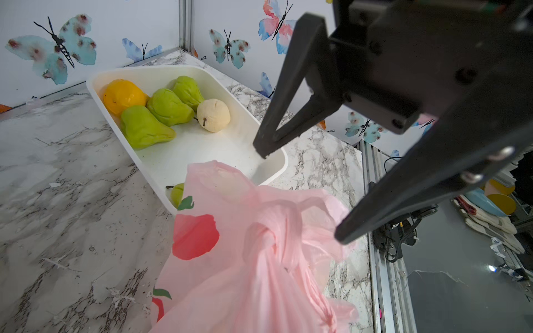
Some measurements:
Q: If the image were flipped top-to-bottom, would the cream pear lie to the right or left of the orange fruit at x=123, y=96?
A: right
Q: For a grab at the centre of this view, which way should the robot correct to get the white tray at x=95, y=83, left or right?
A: left
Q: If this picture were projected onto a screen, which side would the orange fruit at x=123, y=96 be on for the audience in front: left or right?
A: left
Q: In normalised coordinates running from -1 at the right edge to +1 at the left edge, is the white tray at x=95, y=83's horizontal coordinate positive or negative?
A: positive
